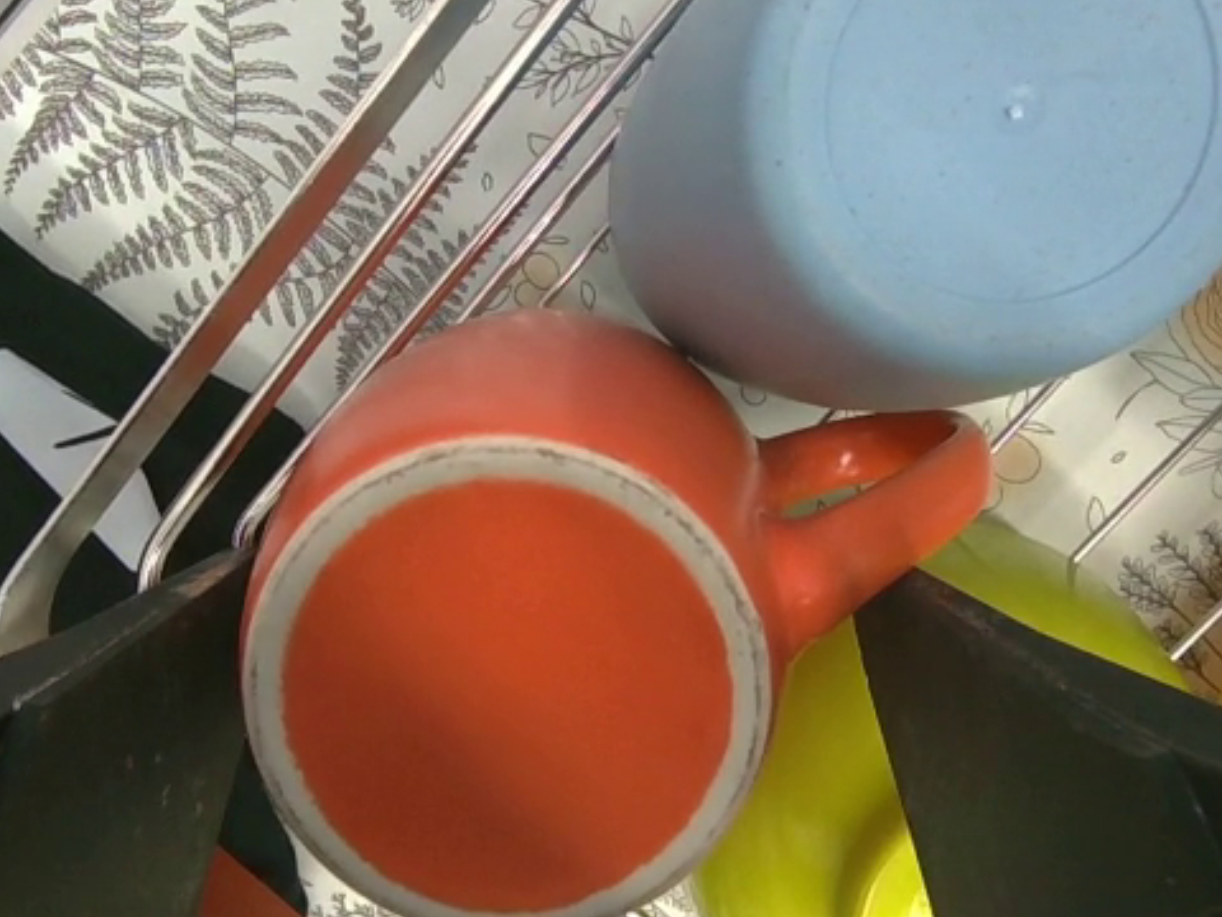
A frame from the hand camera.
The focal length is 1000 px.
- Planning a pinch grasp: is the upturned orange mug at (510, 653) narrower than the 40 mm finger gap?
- No
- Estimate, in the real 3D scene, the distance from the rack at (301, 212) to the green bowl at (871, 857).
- 128 mm
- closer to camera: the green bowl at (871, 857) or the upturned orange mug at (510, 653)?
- The upturned orange mug
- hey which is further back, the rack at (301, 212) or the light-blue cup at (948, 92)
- The rack
